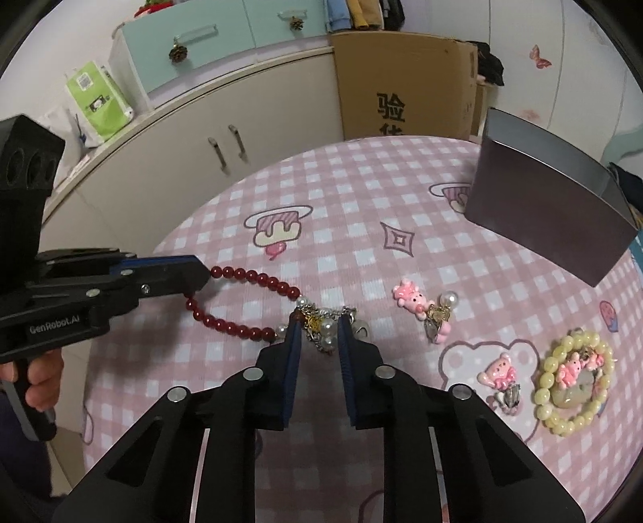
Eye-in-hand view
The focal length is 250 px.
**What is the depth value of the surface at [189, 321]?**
Somewhere near 0.147m.

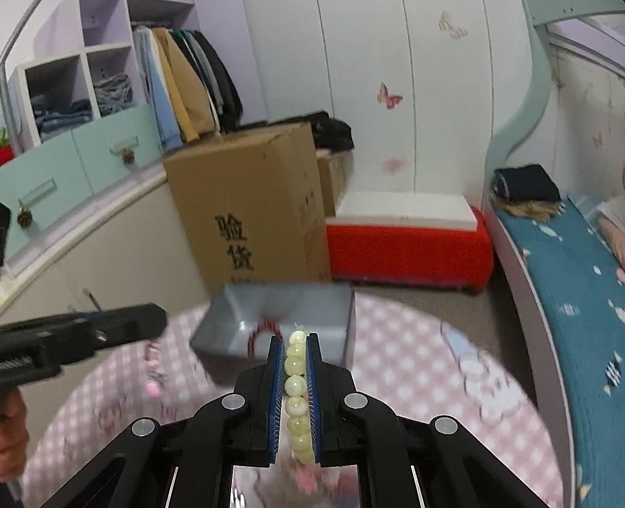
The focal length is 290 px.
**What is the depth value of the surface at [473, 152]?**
Somewhere near 1.231m.

